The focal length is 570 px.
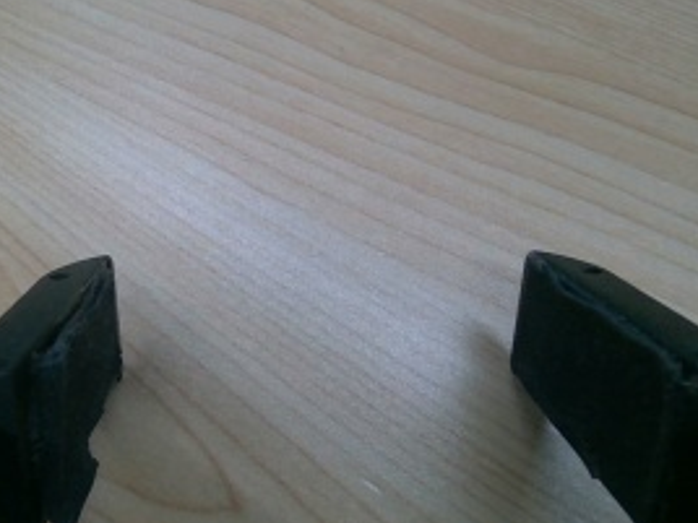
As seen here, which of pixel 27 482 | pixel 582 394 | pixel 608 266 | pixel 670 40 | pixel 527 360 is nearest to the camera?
pixel 27 482

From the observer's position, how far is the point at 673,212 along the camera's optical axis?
0.132 metres

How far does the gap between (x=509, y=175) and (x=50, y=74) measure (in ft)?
0.373

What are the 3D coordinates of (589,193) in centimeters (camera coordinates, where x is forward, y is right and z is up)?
(13.2, 5.2, 1.5)

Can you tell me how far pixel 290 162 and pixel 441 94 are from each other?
0.042 meters

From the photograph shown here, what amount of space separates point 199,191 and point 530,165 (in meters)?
0.075

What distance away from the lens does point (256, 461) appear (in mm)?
99

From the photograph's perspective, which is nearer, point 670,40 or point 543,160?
point 543,160

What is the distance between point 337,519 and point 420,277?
0.049 metres

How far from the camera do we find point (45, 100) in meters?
0.129

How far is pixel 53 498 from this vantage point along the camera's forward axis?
2.50 inches

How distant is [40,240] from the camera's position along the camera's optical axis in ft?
0.368

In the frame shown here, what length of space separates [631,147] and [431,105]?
0.046 metres

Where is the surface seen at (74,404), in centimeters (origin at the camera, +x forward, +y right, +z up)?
(6.7, -3.5, -1.8)

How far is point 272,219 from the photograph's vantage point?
12.1cm

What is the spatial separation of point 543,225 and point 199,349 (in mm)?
77

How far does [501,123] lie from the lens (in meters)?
0.139

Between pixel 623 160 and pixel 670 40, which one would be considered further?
pixel 670 40

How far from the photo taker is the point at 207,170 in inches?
4.89

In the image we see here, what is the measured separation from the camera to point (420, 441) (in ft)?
0.341

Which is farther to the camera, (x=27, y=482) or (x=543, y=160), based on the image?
(x=543, y=160)

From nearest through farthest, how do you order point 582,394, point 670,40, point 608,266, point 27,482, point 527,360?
point 27,482
point 582,394
point 527,360
point 608,266
point 670,40

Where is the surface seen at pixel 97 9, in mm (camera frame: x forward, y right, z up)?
(144, -68, 69)
